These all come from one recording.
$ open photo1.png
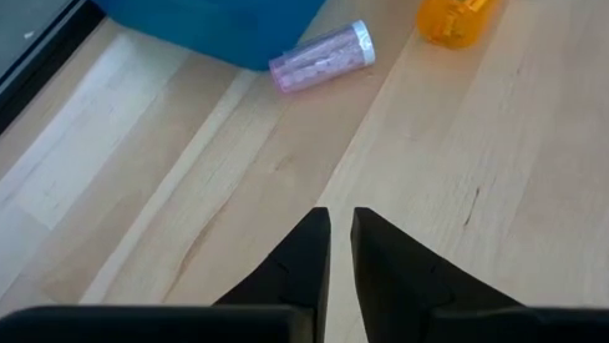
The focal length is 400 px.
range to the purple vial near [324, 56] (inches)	9.6
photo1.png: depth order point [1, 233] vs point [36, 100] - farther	point [36, 100]
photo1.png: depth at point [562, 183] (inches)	8.0
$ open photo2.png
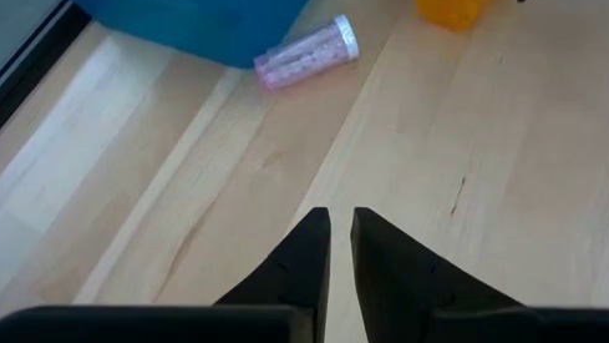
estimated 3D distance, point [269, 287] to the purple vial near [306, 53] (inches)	7.9
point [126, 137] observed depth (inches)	10.6
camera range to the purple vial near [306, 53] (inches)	9.6
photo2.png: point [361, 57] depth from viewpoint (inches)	10.2
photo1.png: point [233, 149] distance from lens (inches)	9.8
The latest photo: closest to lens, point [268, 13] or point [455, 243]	point [455, 243]
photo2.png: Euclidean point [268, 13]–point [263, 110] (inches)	2.3
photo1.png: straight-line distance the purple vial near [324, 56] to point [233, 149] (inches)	3.1
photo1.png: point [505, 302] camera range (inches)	2.5
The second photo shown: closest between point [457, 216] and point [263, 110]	point [457, 216]
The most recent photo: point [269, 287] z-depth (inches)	2.6
